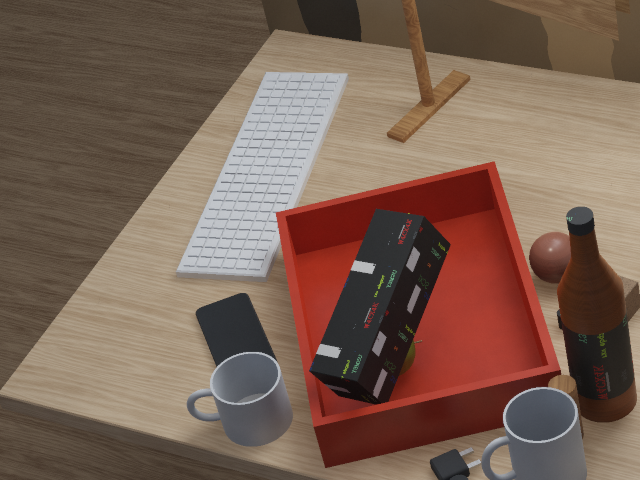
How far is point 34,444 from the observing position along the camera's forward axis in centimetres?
366.0

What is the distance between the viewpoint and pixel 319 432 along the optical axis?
93.40 inches

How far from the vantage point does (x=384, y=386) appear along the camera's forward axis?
7.850ft

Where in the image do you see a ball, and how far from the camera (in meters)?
[550, 256], 2.528 meters

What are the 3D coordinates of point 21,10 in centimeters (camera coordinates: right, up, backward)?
(-70.8, 54.4, -473.2)

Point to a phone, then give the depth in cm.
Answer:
[232, 328], 261.4 cm

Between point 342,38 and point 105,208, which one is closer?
point 342,38

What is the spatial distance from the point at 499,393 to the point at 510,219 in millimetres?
289

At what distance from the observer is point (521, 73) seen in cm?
290.6

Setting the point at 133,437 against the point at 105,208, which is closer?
the point at 133,437

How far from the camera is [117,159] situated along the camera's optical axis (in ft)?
13.905

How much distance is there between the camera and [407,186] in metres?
2.653

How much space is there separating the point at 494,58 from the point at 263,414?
2.521 feet

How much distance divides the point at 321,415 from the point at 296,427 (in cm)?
10.4

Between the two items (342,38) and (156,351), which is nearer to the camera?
(156,351)

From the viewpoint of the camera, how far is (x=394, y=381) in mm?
2409

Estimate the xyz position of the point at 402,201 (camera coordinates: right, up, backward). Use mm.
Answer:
(110, 51, -2666)

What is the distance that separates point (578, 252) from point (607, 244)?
0.386 metres

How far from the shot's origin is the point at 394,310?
7.834 ft
